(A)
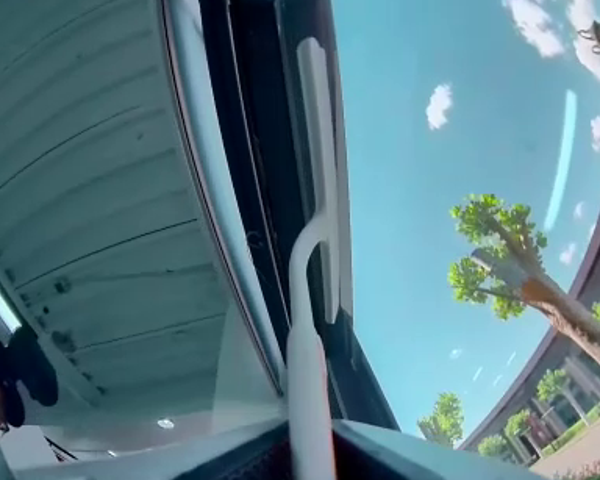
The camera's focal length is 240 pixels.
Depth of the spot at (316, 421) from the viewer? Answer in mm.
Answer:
~73 millimetres
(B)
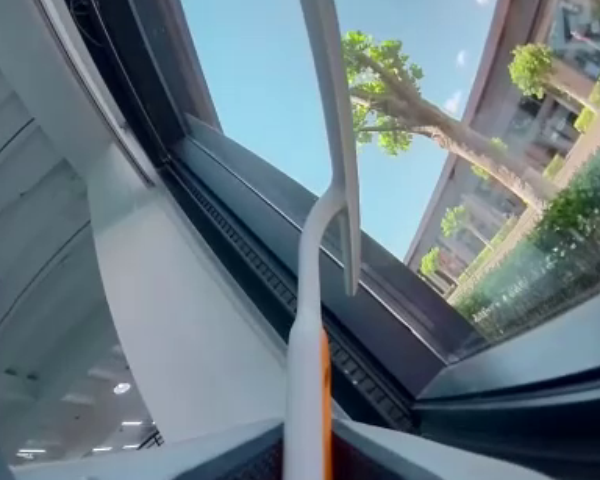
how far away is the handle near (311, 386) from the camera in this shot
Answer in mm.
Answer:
~81 millimetres
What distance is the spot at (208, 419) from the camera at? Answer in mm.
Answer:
~242 millimetres
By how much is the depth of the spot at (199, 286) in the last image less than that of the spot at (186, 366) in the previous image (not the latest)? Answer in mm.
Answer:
1340 millimetres
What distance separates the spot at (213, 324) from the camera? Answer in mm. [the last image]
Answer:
~330 millimetres
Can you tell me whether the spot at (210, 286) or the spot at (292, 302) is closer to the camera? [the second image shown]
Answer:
the spot at (292, 302)
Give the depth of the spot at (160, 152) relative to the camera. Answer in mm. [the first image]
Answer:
~1195 millimetres
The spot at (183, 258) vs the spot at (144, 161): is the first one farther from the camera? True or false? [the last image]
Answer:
false
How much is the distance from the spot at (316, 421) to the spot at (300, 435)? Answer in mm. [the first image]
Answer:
~8 millimetres
